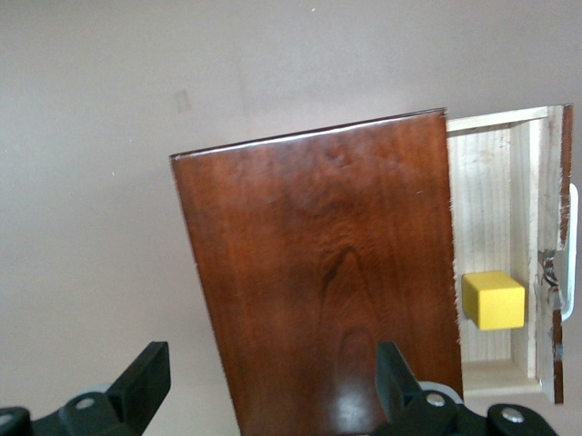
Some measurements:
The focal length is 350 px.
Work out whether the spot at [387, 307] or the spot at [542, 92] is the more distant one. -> The spot at [542, 92]
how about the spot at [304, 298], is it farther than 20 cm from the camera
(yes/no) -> Yes
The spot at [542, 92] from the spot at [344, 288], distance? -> 39.3 cm
